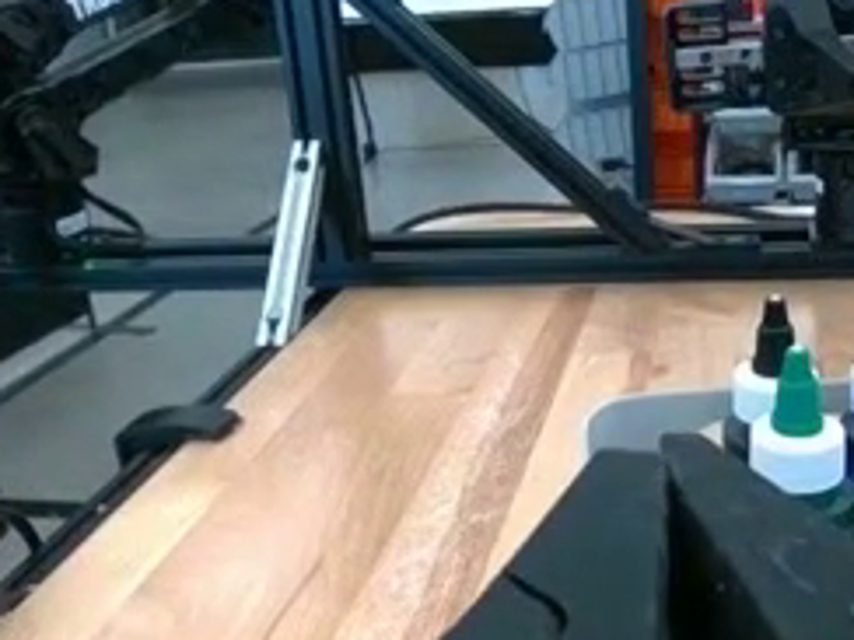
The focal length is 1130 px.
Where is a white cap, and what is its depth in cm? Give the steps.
Location: (796, 456)
Edge pixels: (749, 454), (844, 459)
Size in the image = √((844 − 749)² + (459 − 454)²) = 95 px
Real size ≈ 2.7 cm
Distance from the camera = focal length × real size ÷ size in the image = 1130 × 2.7 ÷ 95 = 32.1 cm
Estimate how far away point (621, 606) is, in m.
0.07
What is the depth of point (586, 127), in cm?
290.6
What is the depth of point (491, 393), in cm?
61.9
